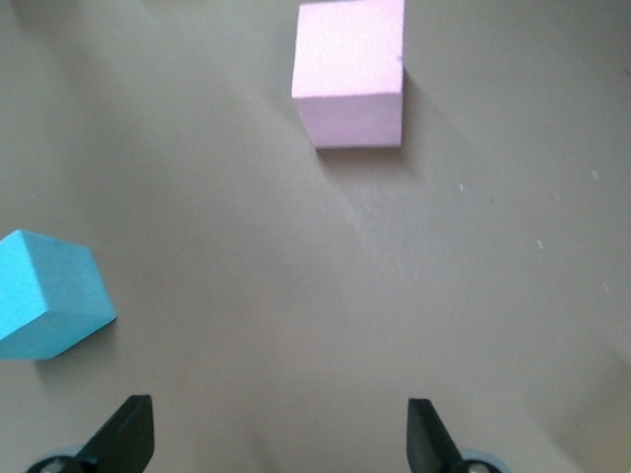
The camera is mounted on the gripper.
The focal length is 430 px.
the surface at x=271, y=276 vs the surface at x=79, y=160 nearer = surface at x=271, y=276
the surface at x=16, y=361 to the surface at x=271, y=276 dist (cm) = 20.6
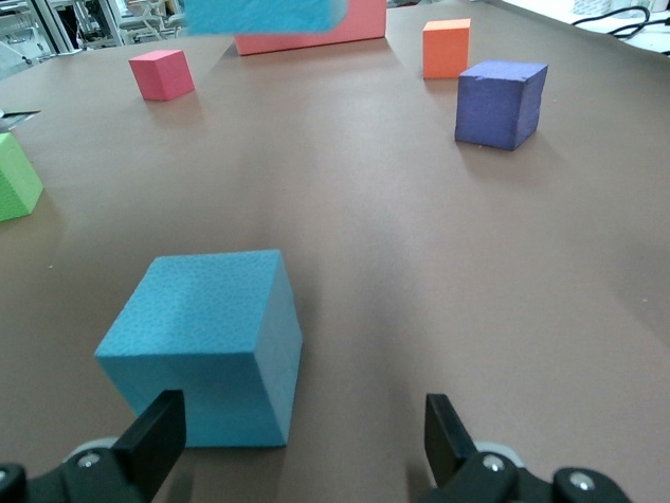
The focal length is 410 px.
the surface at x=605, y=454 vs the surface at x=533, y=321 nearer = surface at x=605, y=454
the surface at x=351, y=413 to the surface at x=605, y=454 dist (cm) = 10.3
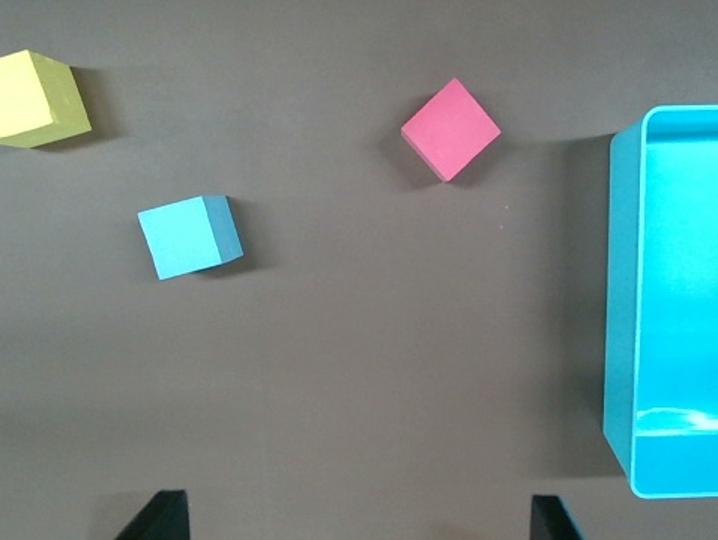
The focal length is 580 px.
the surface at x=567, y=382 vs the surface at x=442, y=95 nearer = surface at x=442, y=95
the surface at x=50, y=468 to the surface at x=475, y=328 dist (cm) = 46.3
